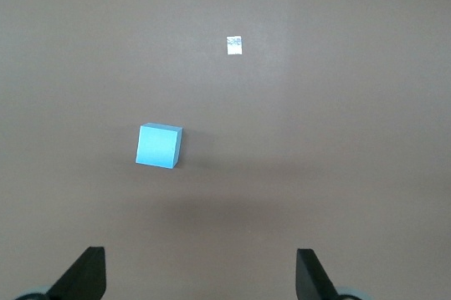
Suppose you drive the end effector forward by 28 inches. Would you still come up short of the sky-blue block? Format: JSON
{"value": false}
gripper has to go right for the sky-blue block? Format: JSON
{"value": false}
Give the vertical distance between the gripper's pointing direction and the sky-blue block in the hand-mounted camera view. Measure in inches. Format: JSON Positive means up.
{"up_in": 0.7}
